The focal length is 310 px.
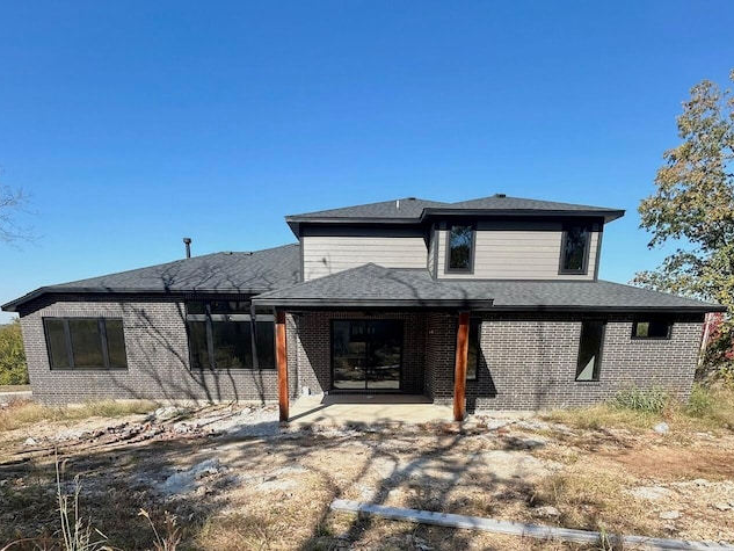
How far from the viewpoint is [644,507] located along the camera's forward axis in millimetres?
3868

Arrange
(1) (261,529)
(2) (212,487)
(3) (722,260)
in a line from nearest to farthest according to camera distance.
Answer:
(1) (261,529)
(2) (212,487)
(3) (722,260)

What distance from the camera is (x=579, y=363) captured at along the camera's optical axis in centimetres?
843

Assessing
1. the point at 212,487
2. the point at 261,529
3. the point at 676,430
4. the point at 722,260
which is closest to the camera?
the point at 261,529

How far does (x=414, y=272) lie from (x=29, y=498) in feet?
28.9

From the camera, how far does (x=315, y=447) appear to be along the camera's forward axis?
19.4 ft

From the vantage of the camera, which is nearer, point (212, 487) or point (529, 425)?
point (212, 487)

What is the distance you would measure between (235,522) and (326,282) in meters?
5.13

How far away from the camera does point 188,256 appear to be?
12.9 m

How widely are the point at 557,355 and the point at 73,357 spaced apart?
14081 mm

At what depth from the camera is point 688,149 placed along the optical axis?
13313 mm

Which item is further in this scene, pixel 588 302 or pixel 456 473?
pixel 588 302

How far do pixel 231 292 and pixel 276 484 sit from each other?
19.7ft

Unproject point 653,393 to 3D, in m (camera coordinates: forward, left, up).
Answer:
(8.13, -7.42, -3.07)

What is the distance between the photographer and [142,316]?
942 cm

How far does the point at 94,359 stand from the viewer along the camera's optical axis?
9.56 meters

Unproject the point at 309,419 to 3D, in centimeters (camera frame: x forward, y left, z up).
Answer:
(754, 140, -347)

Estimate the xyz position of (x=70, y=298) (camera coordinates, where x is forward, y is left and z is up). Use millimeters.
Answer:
(9287, 8824, -697)

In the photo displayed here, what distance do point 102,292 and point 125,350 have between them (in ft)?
6.11

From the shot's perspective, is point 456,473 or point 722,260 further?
point 722,260

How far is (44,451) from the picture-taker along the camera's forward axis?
20.8 ft

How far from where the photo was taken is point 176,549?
9.91ft

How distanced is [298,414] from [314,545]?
4.95m
